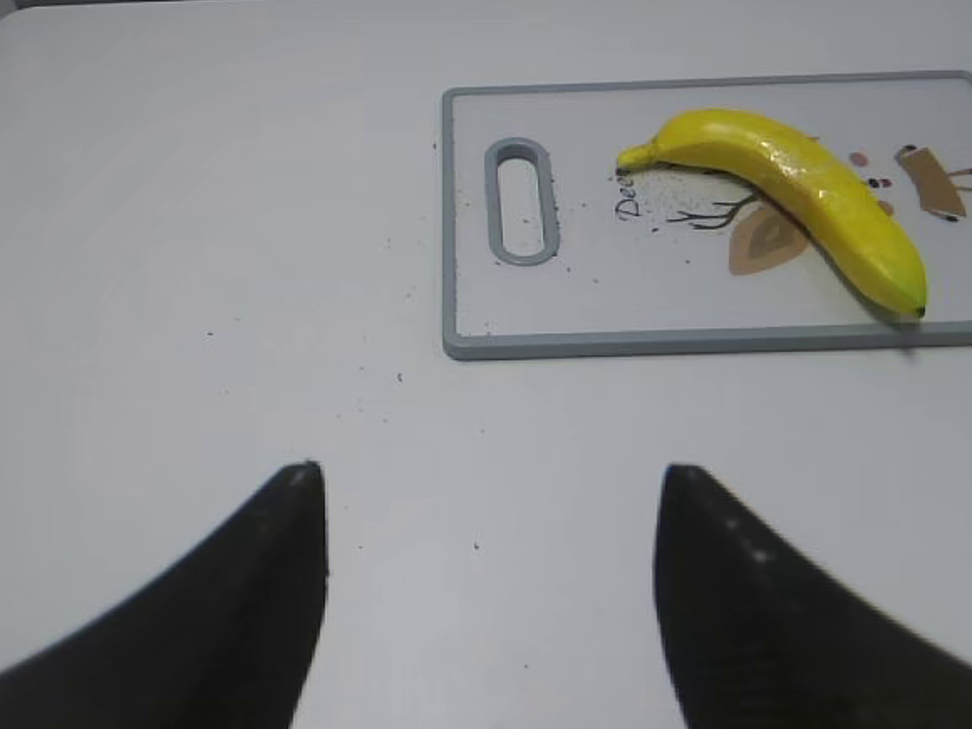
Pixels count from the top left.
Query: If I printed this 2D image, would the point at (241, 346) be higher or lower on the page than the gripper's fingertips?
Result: higher
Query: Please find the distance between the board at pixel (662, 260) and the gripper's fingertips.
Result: 357 mm
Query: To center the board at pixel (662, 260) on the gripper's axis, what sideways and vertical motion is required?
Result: right: 100 mm and down: 64 mm
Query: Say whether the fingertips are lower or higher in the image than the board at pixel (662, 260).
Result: lower
